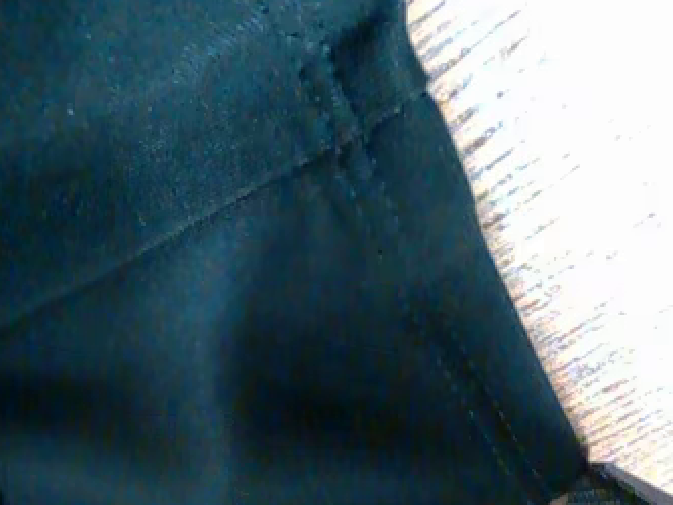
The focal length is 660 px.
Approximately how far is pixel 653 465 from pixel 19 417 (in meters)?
0.091

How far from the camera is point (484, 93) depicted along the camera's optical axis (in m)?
0.072

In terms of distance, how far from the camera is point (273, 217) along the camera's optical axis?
75mm

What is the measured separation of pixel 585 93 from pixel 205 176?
1.65 inches

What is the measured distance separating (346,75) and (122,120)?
0.080 feet

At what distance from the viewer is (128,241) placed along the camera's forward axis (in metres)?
0.074

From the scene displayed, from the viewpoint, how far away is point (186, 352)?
0.082 metres

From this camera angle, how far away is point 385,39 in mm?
68

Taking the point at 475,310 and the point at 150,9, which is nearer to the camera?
the point at 150,9

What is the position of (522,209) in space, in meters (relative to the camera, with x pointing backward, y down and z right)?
(-0.079, -0.005, 0.021)

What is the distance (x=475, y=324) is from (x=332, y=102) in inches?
1.36

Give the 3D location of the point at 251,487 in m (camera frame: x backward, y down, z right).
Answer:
(-0.093, 0.034, -0.012)

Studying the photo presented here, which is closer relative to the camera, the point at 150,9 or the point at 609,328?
the point at 150,9

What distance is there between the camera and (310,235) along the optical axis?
77 millimetres

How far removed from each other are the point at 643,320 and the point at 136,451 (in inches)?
2.72

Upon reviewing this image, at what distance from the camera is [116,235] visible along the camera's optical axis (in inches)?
2.91

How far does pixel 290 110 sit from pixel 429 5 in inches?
0.68

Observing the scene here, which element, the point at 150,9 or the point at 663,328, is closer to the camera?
the point at 150,9

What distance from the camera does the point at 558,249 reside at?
0.268ft

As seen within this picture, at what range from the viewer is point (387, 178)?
0.075 metres

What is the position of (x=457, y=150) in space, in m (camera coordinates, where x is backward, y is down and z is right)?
(-0.075, -0.011, 0.013)
